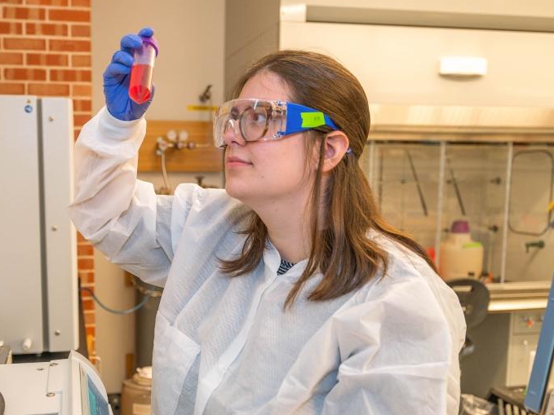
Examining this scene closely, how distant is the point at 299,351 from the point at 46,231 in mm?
809

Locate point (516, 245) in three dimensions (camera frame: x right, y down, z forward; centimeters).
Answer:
(120, 19, 310)

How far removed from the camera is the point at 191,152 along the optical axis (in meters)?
2.91

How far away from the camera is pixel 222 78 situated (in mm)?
2989

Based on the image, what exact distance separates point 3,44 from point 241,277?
1.71m

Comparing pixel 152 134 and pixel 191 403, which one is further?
pixel 152 134

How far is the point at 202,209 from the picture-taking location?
4.09ft

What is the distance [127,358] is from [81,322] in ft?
3.52

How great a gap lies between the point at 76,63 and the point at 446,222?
189 centimetres

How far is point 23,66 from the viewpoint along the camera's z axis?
7.61 feet

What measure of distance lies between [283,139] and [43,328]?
88 centimetres

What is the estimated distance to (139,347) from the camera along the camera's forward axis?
281 centimetres

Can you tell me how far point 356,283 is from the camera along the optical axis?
40.0 inches

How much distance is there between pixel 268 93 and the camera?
1090 mm

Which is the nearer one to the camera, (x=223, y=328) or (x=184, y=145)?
(x=223, y=328)

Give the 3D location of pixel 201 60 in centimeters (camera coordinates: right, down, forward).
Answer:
(-38, -73, 295)

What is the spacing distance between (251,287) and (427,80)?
1.54m

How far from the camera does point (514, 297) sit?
2.67 meters

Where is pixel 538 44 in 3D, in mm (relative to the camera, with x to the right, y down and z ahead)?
(1050, -658, 2505)

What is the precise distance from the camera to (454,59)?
2.38 metres

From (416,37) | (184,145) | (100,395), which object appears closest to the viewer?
(100,395)

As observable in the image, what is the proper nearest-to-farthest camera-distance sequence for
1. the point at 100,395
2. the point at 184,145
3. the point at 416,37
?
the point at 100,395 → the point at 416,37 → the point at 184,145
